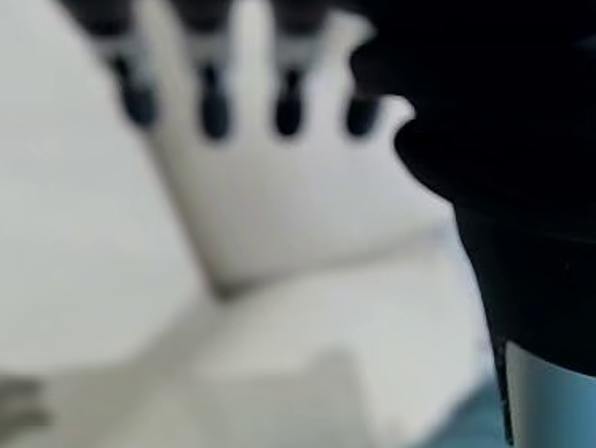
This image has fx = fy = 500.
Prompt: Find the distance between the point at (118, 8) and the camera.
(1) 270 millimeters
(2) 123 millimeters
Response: (2)

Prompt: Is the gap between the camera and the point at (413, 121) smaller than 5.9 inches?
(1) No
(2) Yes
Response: (2)

